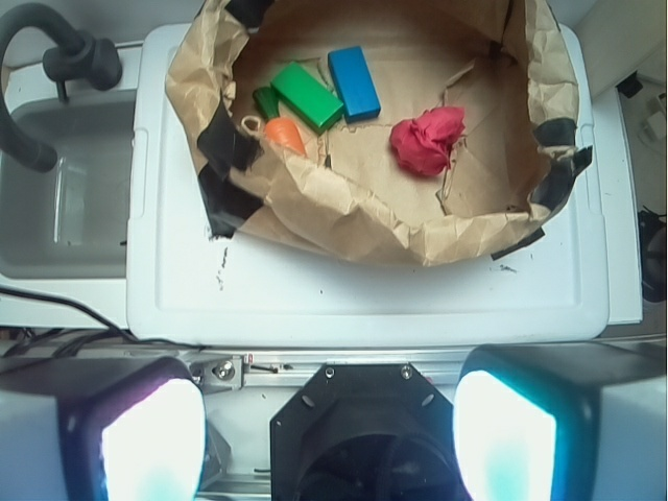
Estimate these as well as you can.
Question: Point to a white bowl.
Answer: not in this picture

